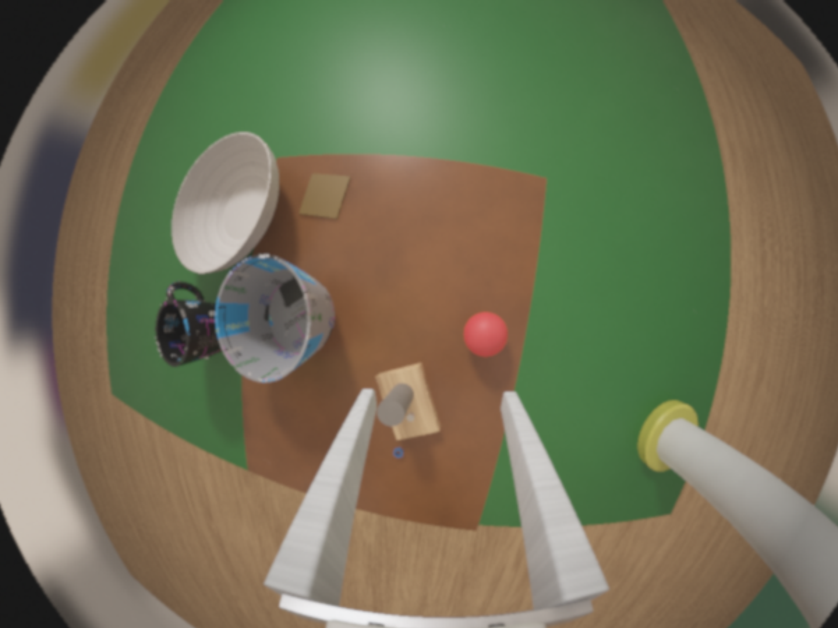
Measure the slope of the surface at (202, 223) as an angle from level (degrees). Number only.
42
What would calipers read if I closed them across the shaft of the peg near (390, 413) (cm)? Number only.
2.3
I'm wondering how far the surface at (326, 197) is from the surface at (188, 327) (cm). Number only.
19.9
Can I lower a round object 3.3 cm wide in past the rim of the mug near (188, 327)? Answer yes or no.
yes
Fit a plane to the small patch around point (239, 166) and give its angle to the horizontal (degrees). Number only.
39
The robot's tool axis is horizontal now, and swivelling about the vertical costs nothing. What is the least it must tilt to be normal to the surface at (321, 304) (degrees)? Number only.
10
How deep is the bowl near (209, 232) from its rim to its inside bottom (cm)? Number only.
5.6
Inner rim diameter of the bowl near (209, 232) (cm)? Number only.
16.0
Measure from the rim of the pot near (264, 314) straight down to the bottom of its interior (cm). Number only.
7.4
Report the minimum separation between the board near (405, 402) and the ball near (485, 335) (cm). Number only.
4.9
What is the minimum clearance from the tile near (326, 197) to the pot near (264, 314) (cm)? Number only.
6.5
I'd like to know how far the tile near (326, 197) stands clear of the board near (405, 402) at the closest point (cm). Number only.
16.9
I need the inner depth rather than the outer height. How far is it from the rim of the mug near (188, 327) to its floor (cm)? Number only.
8.0
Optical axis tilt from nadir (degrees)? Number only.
8
